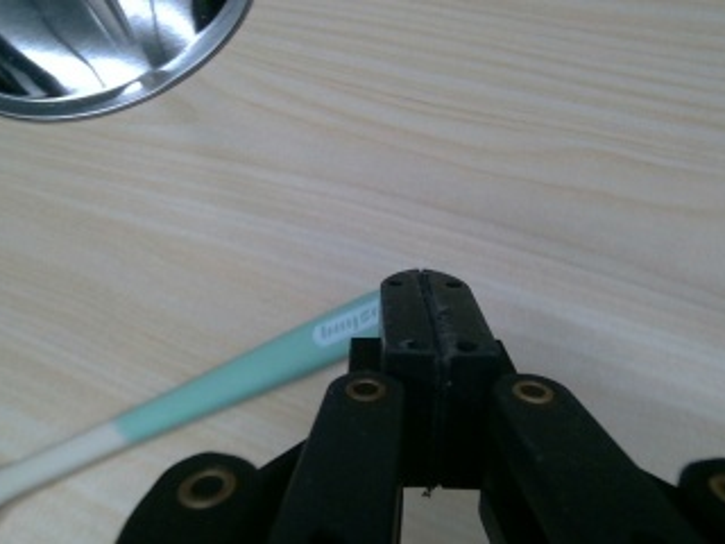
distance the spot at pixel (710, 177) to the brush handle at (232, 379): 17 centimeters
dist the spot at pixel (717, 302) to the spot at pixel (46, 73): 27 centimeters
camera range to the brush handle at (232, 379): 15 centimeters
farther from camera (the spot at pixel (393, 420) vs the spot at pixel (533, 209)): The spot at pixel (533, 209)
